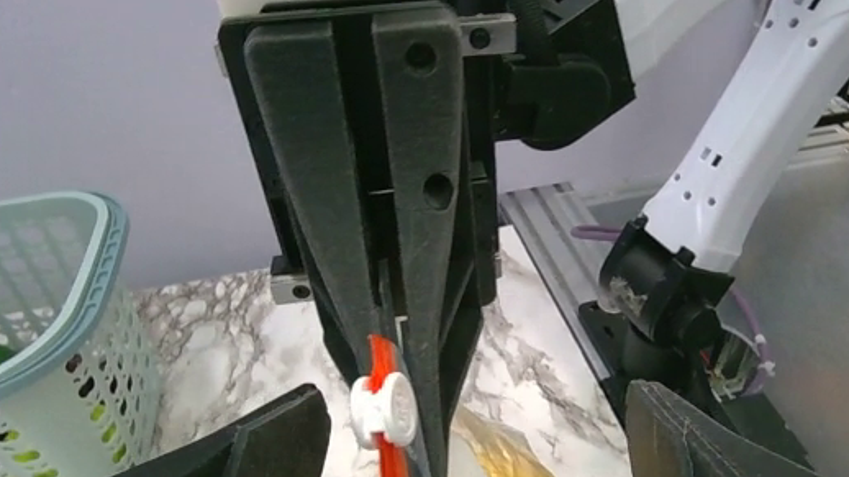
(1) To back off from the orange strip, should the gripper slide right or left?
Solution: right
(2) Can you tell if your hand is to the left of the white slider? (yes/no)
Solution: no
